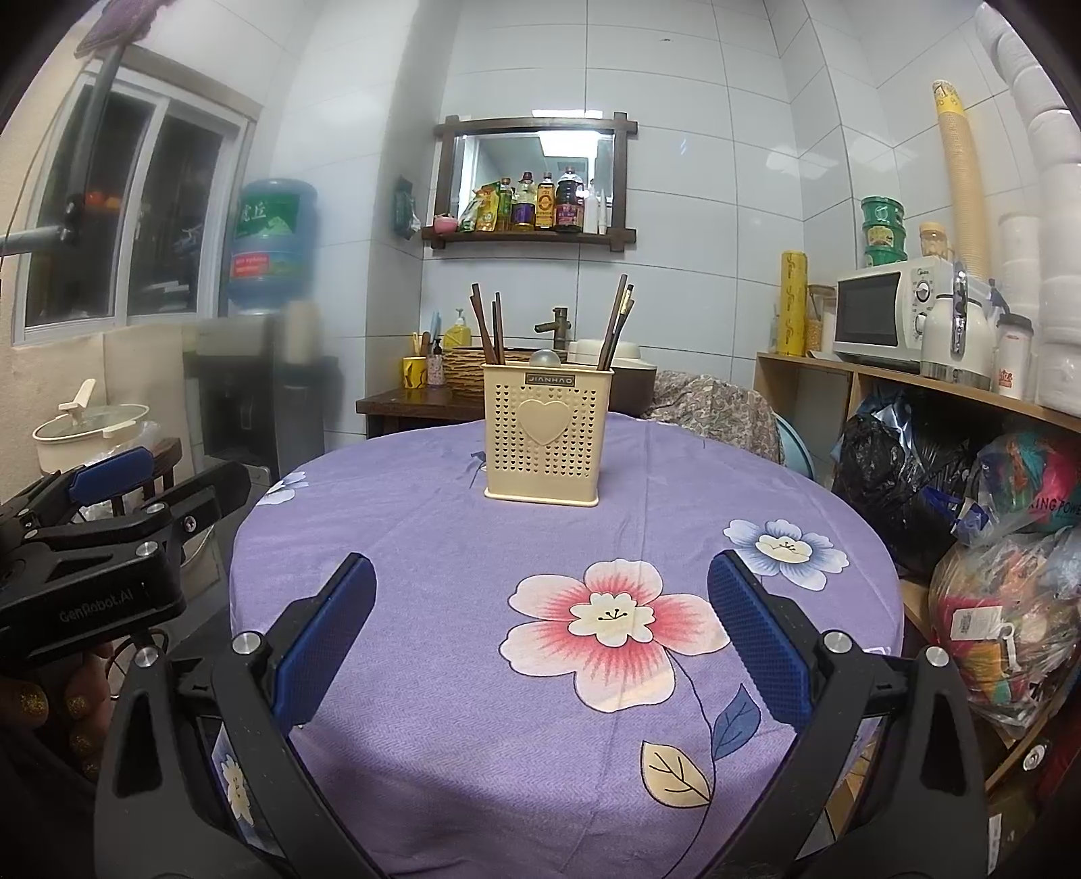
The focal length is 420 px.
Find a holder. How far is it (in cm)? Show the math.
Pixel: (542, 416)
Edge pixels: (485, 428), (602, 438)
Size in the image = √((602 − 485)² + (438 − 428)²) = 117 px
Real size ≈ 13.0 cm
Distance from the camera = focal length × real size / size in the image = 420 × 13.0 / 117 = 46.7 cm
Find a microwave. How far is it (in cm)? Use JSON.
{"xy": [880, 300], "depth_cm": 74.4}
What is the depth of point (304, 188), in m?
0.900
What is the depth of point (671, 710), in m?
0.187
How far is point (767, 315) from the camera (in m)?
1.360
